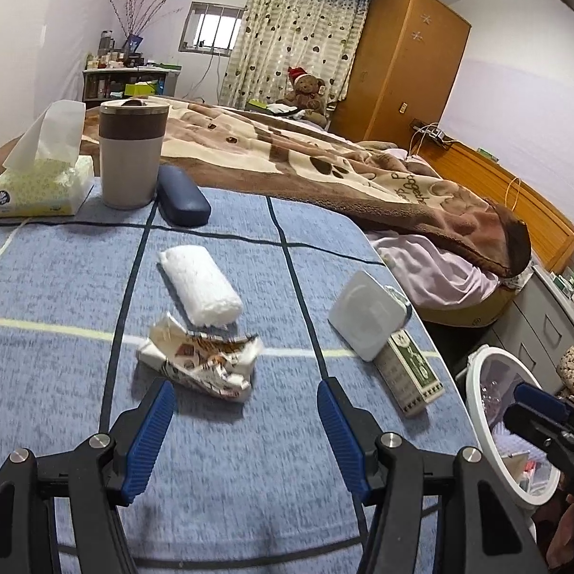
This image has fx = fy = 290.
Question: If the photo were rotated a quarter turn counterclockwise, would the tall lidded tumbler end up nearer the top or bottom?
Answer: Bottom.

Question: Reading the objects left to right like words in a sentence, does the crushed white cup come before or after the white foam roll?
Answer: After.

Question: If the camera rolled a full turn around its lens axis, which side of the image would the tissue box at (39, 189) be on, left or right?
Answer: Left.

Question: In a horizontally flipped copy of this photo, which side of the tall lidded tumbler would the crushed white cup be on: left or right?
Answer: Left.

